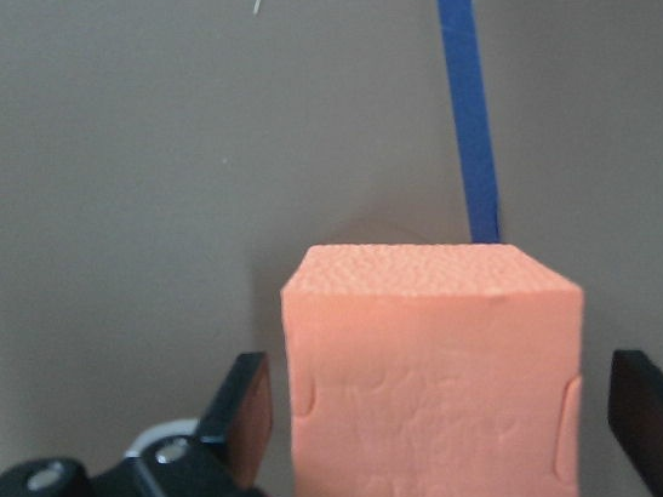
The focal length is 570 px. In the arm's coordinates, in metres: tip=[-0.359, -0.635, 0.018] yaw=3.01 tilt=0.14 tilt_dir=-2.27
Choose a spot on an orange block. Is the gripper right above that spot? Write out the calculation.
Orange block: at (434, 353)
Going straight down, the gripper lands at: (438, 368)
Gap right in the image ≈ -0.007 m
Gap up in the image ≈ 0.020 m
Image right, in the arm's axes = (cos(yaw), sin(yaw)) = (cos(3.01), sin(3.01)) = (-0.991, 0.131)
Image up, in the arm's axes = (-sin(yaw), cos(yaw)) = (-0.131, -0.991)
Move = gap right × image right + gap up × image up = -0.007 × (-0.991, 0.131) + 0.020 × (-0.131, -0.991) = (0.004, -0.021) m
Goal = tip + move = (-0.359, -0.635) + (0.004, -0.021) = (-0.355, -0.656) m
Distance to move = √(0.004² + (-0.021)²) = 0.021 m
Lined up (within 0.02 m)? 0.021 ≥ 0.02, so no
